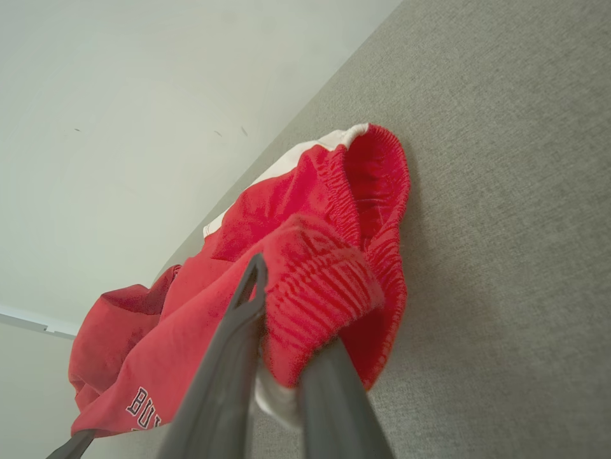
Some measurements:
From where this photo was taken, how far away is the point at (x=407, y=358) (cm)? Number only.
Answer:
14.1
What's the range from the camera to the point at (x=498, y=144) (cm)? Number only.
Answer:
14.8
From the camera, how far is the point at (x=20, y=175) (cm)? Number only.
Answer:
58.0
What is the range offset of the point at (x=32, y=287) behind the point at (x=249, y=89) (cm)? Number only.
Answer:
38.4
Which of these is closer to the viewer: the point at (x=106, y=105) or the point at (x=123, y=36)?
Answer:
point at (x=123, y=36)
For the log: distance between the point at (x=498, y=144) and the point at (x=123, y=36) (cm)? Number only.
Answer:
49.8
